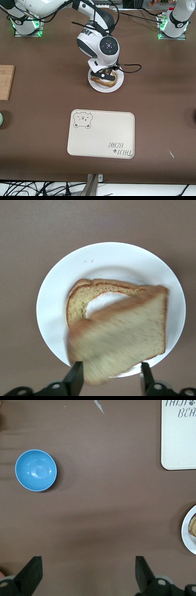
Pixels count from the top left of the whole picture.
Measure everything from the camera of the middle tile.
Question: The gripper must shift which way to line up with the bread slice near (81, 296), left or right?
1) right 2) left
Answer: 2

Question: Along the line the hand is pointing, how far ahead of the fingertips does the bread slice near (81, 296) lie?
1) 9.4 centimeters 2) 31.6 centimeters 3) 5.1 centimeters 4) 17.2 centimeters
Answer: 1

